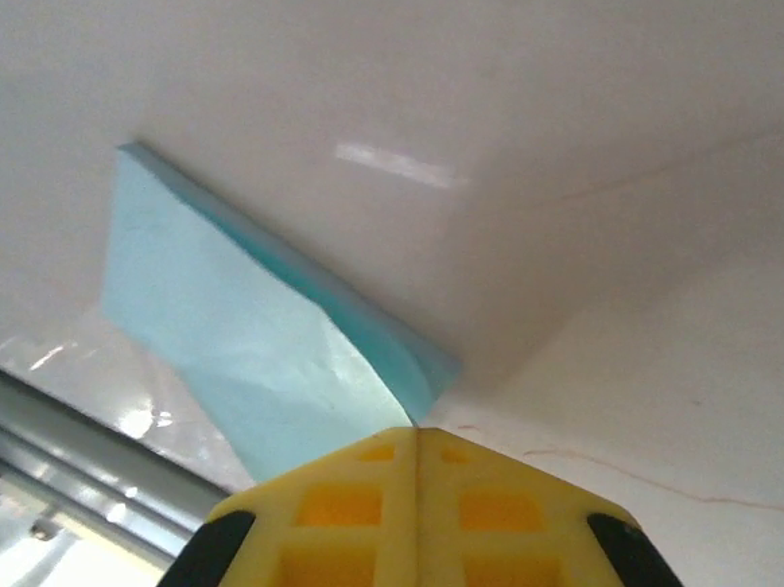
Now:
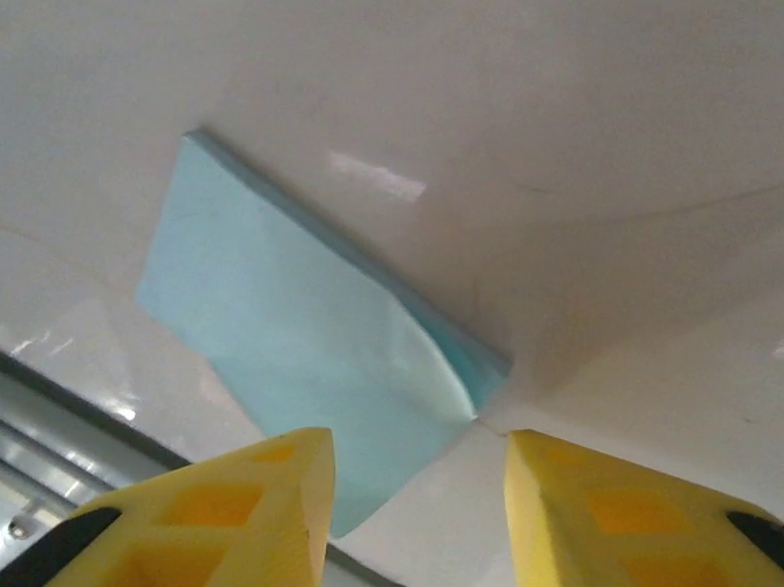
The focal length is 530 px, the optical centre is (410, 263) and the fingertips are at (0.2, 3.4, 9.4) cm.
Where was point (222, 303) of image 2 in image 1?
[179, 314]
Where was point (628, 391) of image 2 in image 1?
[577, 379]
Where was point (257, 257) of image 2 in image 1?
[201, 269]
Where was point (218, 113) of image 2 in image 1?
[150, 124]
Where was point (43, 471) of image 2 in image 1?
[68, 484]
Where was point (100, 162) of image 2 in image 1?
[47, 179]
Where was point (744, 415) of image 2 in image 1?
[691, 397]
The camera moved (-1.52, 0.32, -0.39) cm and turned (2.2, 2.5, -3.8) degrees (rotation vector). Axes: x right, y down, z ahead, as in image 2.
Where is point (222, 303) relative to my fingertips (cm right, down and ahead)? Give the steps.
Match in image 1: (179, 314)
Lens distortion: small
With the camera's turn undone = (179, 314) rotated by (-2.2, -2.5, 3.8) degrees = (146, 319)
Shift in x = 146 − 222 = -76 px
Pixels from centre = 146 − 410 = -264 px
Depth = (focal length × move right − pixels from centre × move ahead) / shift = (530 × (-1.52) − (-264) × (-0.39)) / (-76) = (-805.6 − 102.96) / (-76) = -908.56 / (-76) = 12.0 cm
Right of the camera = (x − centre x) × depth / focal length = (222 − 410) × 12.0 / 530 = -4.3 cm
Down from the camera = (y − centre y) × depth / focal length = (303 − 263) × 12.0 / 530 = 0.9 cm
Offset = (right, down, depth) − fingertips = (-4.3, 0.9, 12.0) − (0.2, 3.4, 9.4) = (-4.5, -2.5, 2.6) cm
Between the fingers? no
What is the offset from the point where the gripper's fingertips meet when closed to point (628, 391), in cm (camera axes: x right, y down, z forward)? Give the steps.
Match in image 1: (577, 379)
Lens distortion: small
With the camera's turn undone = (577, 379) rotated by (-2.2, -2.5, 3.8) degrees = (545, 409)
Shift in x = 545 − 628 = -83 px
Pixels from centre = 545 − 410 = 135 px
Depth = (focal length × move right − pixels from centre × move ahead) / shift = (530 × (-1.52) − 135 × (-0.39)) / (-83) = (-805.6 − (-52.65)) / (-83) = -752.95 / (-83) = 9.1 cm
Right of the camera = (x − centre x) × depth / focal length = (628 − 410) × 9.1 / 530 = 3.7 cm
Down from the camera = (y − centre y) × depth / focal length = (391 − 263) × 9.1 / 530 = 2.2 cm
Offset = (right, down, depth) − fingertips = (3.7, 2.2, 9.1) − (0.2, 3.4, 9.4) = (3.5, -1.2, -0.3) cm
Between the fingers? maybe
